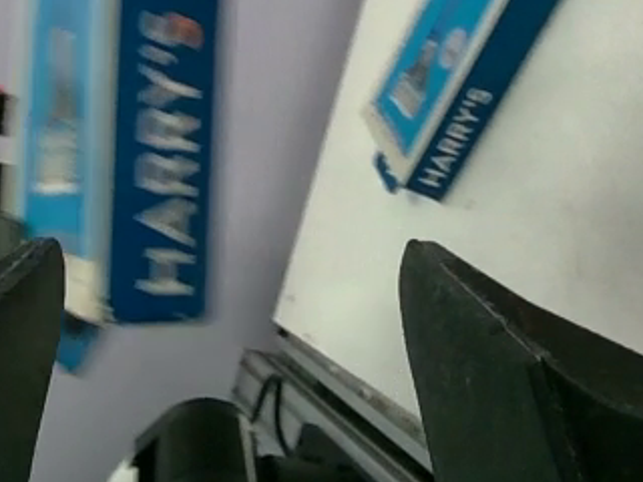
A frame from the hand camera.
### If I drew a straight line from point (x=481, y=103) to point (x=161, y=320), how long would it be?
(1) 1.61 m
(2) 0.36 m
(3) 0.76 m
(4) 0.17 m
2

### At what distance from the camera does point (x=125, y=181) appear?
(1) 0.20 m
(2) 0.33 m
1

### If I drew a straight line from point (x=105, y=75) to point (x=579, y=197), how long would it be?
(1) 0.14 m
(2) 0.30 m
2

